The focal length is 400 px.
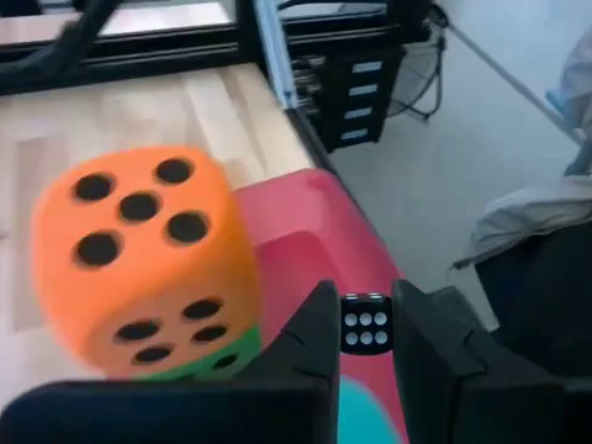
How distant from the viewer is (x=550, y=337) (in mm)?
449

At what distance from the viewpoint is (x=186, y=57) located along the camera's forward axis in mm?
504

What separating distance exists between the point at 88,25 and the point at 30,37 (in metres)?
0.13

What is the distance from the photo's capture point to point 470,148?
5.505 feet

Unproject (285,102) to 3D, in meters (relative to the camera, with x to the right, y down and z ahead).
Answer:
(-0.011, -0.140, 0.474)

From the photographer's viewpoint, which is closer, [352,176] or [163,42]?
[163,42]

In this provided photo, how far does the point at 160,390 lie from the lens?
0.04 m

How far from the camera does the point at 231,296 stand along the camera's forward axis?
171 mm

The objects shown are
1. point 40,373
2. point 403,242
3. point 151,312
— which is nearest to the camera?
point 151,312

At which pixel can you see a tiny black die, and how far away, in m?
(363, 327), 0.096 m

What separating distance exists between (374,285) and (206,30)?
42.3 cm

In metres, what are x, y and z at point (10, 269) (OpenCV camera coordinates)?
(-0.223, 0.037, 0.331)

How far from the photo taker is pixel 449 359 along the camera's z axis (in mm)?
62

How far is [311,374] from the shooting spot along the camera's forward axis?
59mm

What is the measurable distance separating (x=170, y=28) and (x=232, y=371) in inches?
18.17

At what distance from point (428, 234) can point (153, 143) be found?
3.707ft

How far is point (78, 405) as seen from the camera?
1.45 inches

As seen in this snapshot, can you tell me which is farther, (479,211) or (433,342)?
(479,211)
